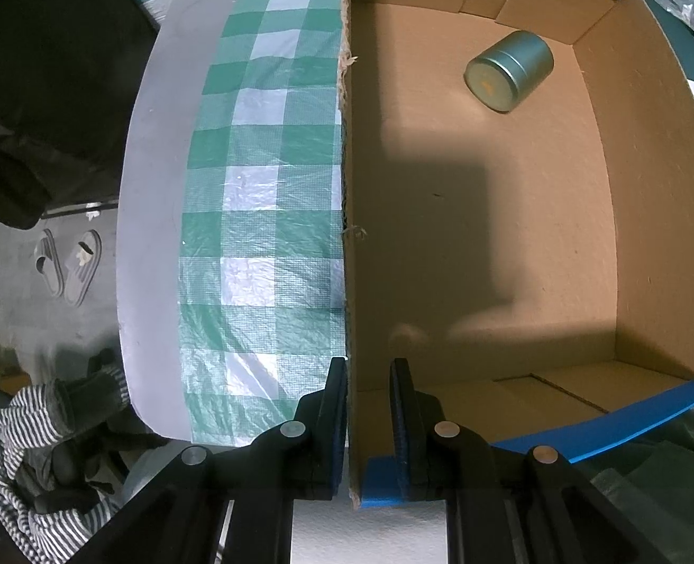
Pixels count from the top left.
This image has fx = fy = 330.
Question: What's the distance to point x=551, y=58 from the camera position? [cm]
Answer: 15.6 cm.

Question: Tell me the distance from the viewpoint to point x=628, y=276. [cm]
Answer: 18.1 cm.

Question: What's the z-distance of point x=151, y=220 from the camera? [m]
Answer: 0.190 m.

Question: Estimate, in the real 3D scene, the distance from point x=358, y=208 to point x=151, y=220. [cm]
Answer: 14.1 cm.

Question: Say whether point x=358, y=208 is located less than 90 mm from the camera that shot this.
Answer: Nope.

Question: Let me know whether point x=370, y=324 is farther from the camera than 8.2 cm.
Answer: Yep.

